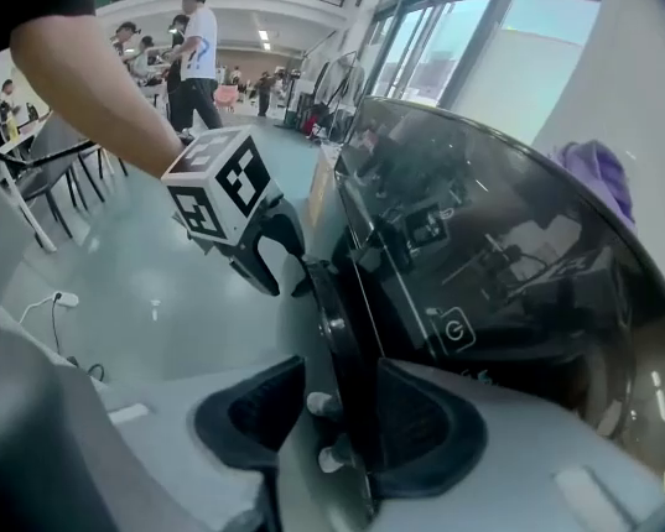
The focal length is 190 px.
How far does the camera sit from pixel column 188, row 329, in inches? About 27.8 inches.
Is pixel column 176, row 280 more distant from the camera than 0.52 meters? Yes.
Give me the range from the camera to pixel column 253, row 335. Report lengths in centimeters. About 79.4 centimeters.
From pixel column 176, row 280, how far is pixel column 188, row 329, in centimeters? About 29.0 centimeters.
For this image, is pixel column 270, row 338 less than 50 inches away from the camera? Yes.
